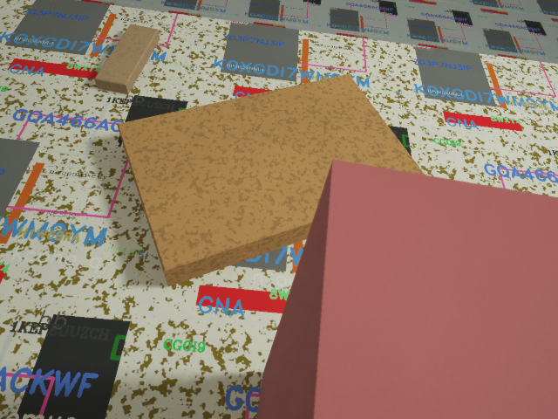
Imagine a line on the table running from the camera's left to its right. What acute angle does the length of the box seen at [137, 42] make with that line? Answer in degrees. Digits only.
80
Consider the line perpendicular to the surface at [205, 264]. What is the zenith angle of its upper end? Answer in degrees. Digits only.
90
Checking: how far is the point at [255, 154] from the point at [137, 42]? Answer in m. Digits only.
0.156
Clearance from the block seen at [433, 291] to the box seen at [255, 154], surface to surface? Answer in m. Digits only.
0.064
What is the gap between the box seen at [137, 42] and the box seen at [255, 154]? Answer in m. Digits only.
0.049
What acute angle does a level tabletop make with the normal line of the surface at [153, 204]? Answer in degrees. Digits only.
90
